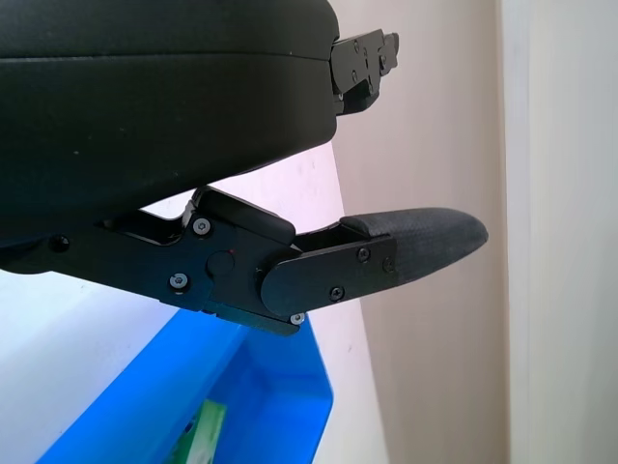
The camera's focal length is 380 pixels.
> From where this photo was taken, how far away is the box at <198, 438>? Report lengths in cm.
Depth: 24.3 cm.
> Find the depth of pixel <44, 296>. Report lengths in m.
Somewhere near 0.191 m.
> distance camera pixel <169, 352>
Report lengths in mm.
It's 237 mm away.
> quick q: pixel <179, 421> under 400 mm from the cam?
Yes
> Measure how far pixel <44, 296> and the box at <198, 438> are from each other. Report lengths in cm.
About 13.0 cm, straight-line.
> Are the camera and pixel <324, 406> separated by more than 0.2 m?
Yes
